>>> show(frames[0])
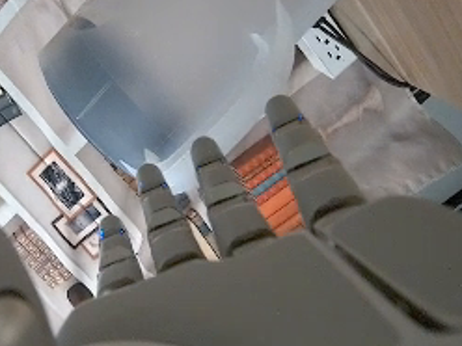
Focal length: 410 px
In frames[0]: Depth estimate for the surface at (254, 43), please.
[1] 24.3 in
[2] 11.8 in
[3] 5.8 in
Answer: [2] 11.8 in
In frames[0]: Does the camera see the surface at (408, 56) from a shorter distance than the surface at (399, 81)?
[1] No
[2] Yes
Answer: [2] Yes
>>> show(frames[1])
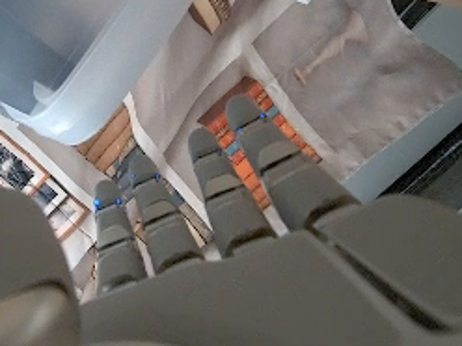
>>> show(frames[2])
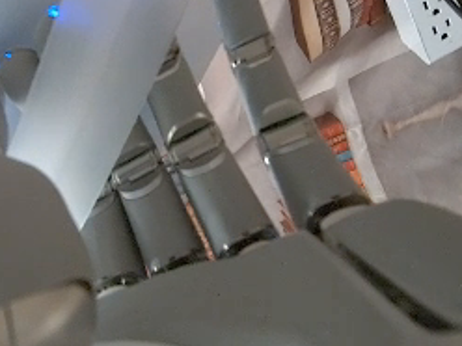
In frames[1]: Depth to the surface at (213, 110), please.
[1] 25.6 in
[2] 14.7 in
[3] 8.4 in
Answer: [1] 25.6 in
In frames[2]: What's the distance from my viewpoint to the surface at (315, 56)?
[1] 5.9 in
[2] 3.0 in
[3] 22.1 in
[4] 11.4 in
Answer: [3] 22.1 in
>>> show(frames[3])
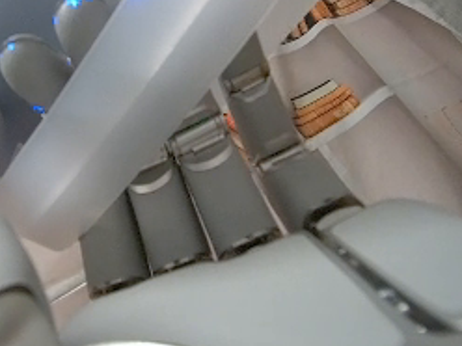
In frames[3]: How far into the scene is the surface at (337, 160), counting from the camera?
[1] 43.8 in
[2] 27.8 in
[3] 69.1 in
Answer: [2] 27.8 in
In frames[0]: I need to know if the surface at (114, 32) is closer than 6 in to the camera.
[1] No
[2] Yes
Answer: [1] No
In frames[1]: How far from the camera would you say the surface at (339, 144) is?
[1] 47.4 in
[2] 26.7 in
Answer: [2] 26.7 in
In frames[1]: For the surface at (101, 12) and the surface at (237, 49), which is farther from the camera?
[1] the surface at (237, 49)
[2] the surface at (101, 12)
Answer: [1] the surface at (237, 49)
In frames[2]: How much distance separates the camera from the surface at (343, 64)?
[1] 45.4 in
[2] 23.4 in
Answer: [2] 23.4 in
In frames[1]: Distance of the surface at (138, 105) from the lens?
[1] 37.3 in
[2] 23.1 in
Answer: [2] 23.1 in
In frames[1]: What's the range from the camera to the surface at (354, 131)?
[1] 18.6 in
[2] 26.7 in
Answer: [2] 26.7 in
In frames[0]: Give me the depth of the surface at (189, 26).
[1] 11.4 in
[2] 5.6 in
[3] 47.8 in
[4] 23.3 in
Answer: [1] 11.4 in
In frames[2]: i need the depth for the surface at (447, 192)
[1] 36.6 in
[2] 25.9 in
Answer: [2] 25.9 in
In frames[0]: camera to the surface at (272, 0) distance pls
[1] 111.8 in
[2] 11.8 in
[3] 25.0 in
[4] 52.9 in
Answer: [2] 11.8 in
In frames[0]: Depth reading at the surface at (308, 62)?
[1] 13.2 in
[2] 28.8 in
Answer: [2] 28.8 in
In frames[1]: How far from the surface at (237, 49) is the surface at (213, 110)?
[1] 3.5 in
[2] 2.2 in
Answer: [1] 3.5 in
